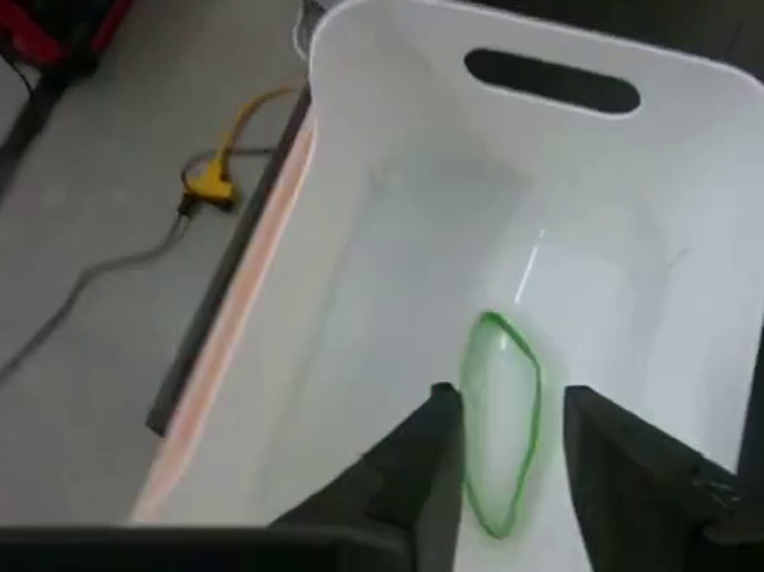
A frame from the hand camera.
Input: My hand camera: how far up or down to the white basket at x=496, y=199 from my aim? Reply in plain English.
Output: In the gripper frame, the vertical correction needed to align with the white basket is 2.1 centimeters up.
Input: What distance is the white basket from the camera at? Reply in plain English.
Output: The range from the camera to the white basket is 21.8 centimeters.
